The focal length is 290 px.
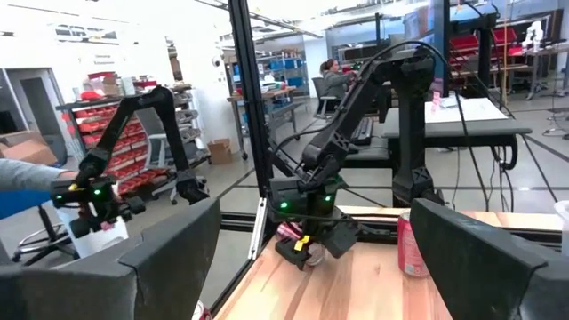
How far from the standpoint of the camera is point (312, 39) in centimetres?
483.2

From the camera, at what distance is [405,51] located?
0.523m

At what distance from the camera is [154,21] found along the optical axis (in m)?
4.200

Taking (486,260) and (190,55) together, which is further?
(190,55)

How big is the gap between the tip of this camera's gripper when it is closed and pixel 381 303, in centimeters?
48.6

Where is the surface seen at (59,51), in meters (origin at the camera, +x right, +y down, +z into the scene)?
(-3.063, -1.465, 3.794)

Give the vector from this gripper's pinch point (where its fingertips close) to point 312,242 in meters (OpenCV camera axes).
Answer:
(0.038, 0.145, 0.465)

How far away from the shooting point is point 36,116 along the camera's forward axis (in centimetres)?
373.1

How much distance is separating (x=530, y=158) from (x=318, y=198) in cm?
354.5

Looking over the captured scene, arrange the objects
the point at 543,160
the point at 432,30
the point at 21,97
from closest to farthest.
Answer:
1. the point at 432,30
2. the point at 543,160
3. the point at 21,97

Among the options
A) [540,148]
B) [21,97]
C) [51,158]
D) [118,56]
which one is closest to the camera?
[51,158]

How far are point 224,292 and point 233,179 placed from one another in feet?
9.544

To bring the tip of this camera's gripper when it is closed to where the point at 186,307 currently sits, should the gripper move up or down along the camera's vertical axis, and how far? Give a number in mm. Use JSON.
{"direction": "down", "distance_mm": 23}

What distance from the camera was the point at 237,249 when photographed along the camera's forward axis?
734mm

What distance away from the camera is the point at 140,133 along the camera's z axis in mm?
3217

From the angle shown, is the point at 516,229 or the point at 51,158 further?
the point at 51,158

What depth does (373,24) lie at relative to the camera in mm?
4575

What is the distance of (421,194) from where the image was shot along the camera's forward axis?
0.594 m

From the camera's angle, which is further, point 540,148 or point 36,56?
point 36,56

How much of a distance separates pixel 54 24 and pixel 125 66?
0.916 meters

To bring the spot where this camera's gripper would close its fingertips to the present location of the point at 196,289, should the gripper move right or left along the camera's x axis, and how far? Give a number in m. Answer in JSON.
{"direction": "left", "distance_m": 0.038}

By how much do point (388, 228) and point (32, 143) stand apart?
7.170 feet

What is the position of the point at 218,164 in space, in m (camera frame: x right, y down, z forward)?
(-0.992, 0.048, 4.089)

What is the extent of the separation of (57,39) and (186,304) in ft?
16.603

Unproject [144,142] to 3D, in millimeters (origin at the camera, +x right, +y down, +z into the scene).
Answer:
(-1628, -203, 3239)

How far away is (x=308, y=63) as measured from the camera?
16.161 feet

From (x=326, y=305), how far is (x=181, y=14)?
14.738ft
